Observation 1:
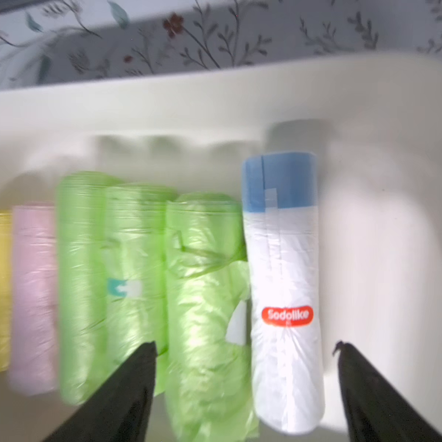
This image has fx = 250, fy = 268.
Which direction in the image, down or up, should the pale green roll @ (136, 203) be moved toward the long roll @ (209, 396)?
down
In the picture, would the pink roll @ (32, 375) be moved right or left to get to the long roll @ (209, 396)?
right
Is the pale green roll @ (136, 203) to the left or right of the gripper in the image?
left
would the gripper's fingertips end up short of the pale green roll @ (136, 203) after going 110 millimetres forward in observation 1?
no
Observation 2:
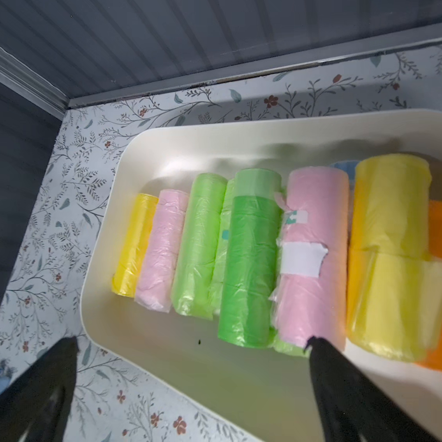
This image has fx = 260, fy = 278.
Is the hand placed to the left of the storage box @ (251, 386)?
yes
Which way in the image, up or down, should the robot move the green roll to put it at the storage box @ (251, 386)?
down
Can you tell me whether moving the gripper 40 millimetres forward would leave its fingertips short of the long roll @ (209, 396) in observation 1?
no
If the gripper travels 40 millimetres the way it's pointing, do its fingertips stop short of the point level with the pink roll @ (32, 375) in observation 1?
yes
